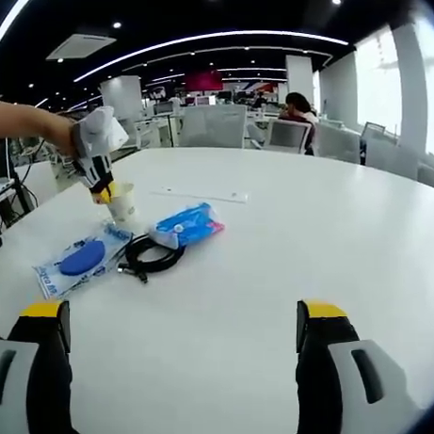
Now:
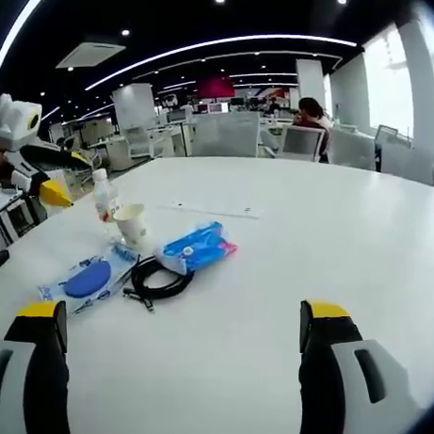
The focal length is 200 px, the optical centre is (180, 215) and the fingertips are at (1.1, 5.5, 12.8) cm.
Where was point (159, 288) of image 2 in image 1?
[153, 262]
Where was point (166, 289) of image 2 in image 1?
[159, 262]
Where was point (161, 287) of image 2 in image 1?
[154, 261]
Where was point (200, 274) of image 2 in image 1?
[191, 249]
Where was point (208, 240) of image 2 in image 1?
[197, 219]
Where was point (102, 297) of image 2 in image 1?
[97, 273]
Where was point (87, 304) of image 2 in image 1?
[83, 280]
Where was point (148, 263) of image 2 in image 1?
[141, 240]
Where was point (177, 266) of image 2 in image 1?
[169, 241]
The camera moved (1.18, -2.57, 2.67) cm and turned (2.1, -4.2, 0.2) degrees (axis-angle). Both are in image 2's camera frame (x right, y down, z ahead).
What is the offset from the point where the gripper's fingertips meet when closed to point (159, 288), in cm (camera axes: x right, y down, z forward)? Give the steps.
Same point in image 1: (153, 262)
Lens distortion: too large to triangulate
Estimated depth ≈ 30.5 cm
Right of the camera ≈ -3.3 cm
Down from the camera ≈ 11.8 cm
Offset = (right, down, depth) − fingertips = (-3.3, 11.8, 30.5) − (1.1, 5.5, 12.8) = (-4.4, 6.3, 17.7) cm
Between the fingers? no
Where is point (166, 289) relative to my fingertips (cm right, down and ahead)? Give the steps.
Same point in image 1: (159, 262)
Lens distortion: too large to triangulate
Estimated depth ≈ 30.4 cm
Right of the camera ≈ -2.3 cm
Down from the camera ≈ 11.9 cm
Offset = (right, down, depth) − fingertips = (-2.3, 11.9, 30.4) − (1.1, 5.5, 12.8) = (-3.4, 6.4, 17.6) cm
Between the fingers? no
